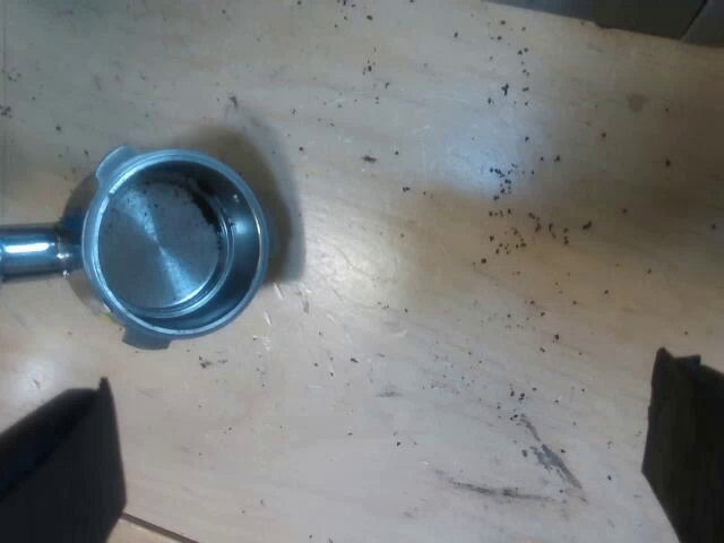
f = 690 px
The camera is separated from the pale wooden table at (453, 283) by 24 centimeters.
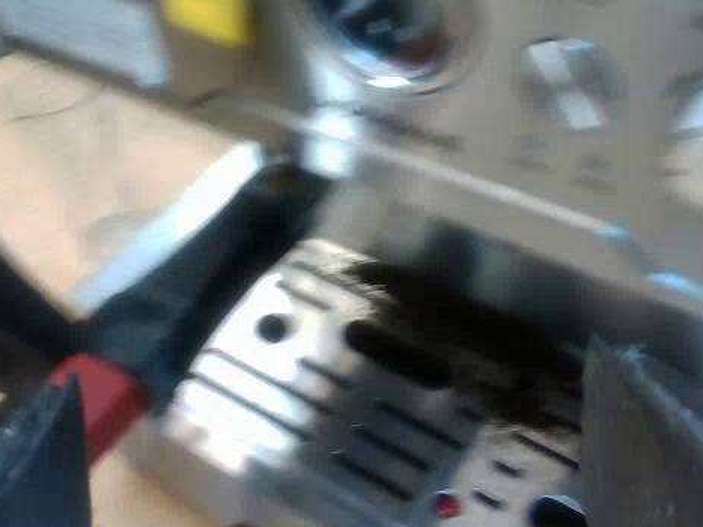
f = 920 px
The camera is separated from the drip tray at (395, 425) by 39 centimeters.
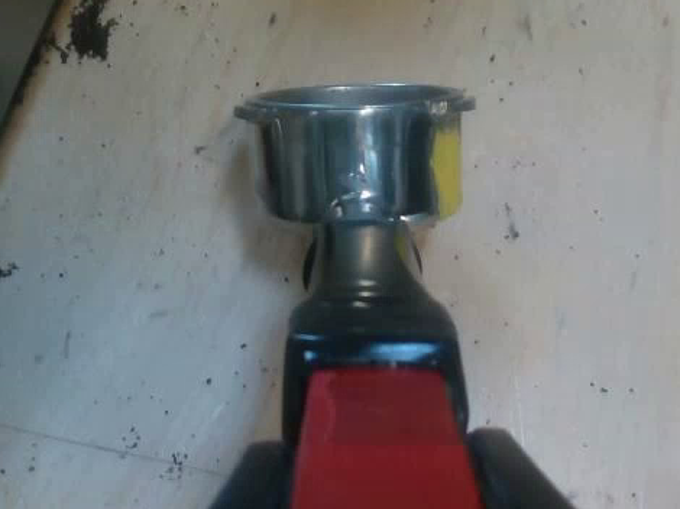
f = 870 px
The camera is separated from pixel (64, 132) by 27 centimeters.
